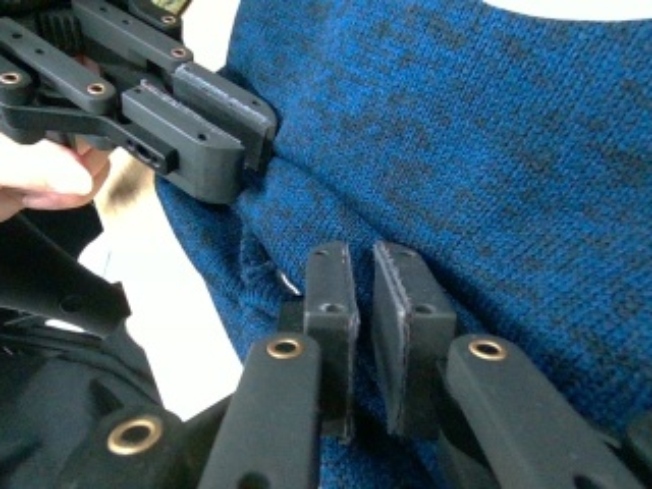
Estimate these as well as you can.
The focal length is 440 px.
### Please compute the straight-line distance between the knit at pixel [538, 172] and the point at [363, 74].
63 mm

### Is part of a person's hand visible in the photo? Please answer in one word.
Yes

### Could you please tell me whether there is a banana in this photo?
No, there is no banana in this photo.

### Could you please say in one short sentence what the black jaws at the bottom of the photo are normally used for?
They are normally used for gripping and holding objects.

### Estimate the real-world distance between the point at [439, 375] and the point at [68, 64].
146 mm

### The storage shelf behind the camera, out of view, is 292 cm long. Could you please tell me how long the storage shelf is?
292 cm

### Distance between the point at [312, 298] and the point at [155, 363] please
128 mm

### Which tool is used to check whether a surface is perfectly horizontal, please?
A spirit level

